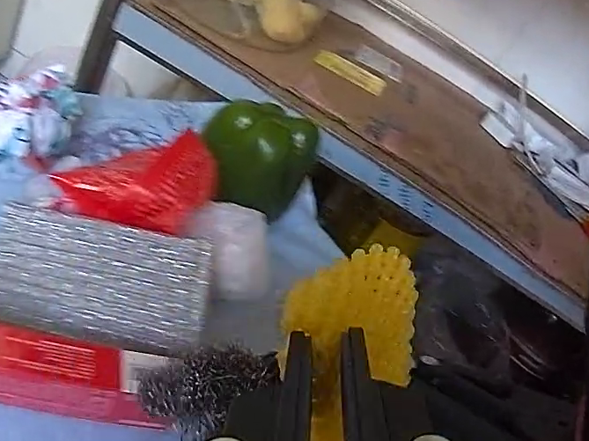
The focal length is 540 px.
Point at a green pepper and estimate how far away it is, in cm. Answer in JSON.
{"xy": [266, 151], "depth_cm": 36.6}
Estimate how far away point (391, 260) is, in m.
0.139
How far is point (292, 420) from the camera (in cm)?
8.6
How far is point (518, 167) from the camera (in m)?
0.728
